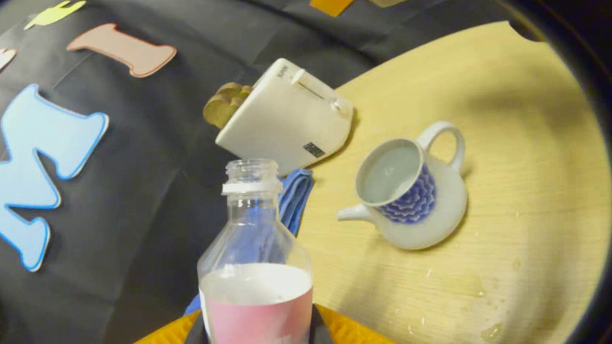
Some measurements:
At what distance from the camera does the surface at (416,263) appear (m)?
0.185m from the camera.
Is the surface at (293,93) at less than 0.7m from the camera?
yes
